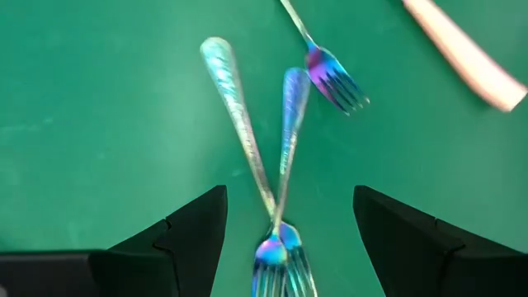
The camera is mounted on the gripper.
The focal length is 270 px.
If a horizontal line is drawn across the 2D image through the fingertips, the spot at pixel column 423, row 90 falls above it.
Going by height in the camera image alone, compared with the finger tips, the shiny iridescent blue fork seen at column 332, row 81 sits higher.
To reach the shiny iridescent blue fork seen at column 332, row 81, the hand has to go right.
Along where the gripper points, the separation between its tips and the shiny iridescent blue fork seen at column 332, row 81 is 100 millimeters.
